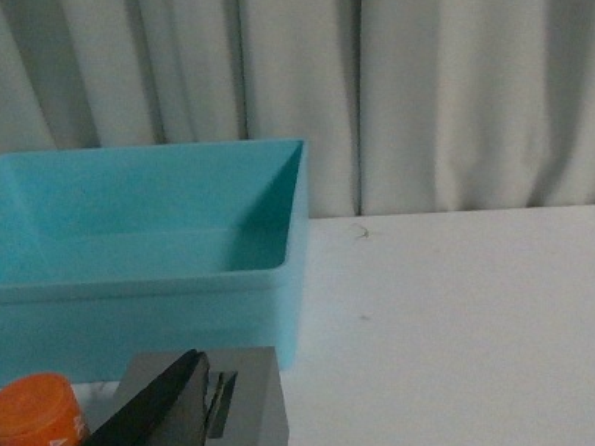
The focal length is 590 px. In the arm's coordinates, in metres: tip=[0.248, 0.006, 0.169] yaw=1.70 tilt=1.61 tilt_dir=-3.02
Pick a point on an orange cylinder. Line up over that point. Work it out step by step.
Orange cylinder: pixel (37, 429)
Going straight down, the gripper lands: below the picture
Gap right in the picture ≈ -0.201 m
Gap up in the picture ≈ 0.154 m
Picture right, in the arm's axes = (cos(yaw), sin(yaw)) = (cos(1.70), sin(1.70)) = (-0.129, 0.992)
Picture up, in the arm's axes = (-sin(yaw), cos(yaw)) = (-0.992, -0.129)
Move = gap right × picture right + gap up × picture up = -0.201 × (-0.129, 0.992) + 0.154 × (-0.992, -0.129) = (-0.127, -0.219) m
New position = tip + move = (0.248, 0.006) + (-0.127, -0.219) = (0.121, -0.213) m
Distance to move = √((-0.127)² + (-0.219)²) = 0.253 m
Lined up to begin with (within 0.02 m)? 0.253 ≥ 0.02, so no
